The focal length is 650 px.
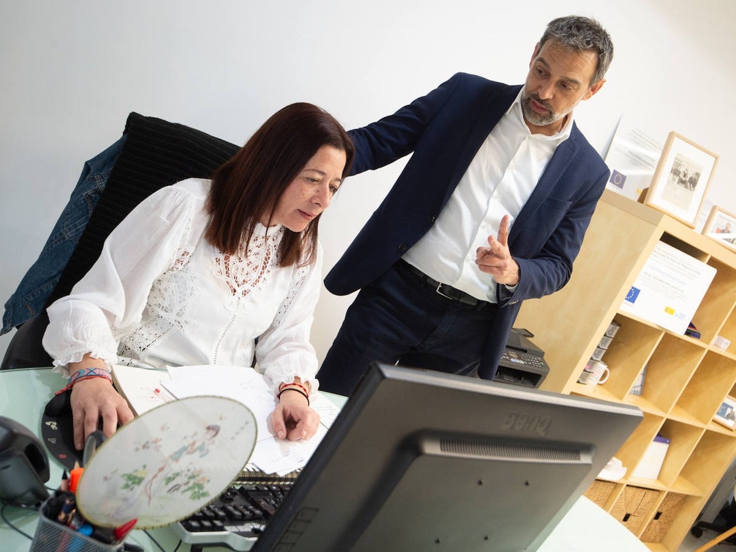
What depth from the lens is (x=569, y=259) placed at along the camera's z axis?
213cm

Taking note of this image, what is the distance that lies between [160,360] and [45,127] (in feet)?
3.89

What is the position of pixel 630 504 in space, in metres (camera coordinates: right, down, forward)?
(1.47, 1.28, 3.64)

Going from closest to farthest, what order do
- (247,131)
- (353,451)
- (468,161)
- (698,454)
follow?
1. (353,451)
2. (468,161)
3. (247,131)
4. (698,454)

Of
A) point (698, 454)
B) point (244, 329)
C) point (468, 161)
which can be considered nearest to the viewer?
point (244, 329)

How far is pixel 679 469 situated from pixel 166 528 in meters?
3.61

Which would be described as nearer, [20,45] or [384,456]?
[384,456]

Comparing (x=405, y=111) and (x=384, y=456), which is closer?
(x=384, y=456)

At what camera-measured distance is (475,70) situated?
2.78m

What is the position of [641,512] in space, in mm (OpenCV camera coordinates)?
(1558, 1348, 3710)

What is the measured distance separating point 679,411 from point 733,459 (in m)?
0.69

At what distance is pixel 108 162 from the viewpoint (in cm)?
159

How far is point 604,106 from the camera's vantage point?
3.20 meters

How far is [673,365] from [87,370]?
3327 millimetres

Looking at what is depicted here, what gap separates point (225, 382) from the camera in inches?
49.9

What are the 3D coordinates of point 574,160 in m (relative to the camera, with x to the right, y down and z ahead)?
(0.65, -0.36, 2.04)

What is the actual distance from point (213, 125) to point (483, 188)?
3.26 feet

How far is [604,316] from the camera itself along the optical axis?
116 inches

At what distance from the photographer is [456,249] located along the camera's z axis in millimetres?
2001

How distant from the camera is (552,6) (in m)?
2.86

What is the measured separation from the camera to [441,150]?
6.64 ft

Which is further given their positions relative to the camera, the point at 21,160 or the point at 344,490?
the point at 21,160

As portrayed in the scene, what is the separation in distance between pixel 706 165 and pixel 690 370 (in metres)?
1.08
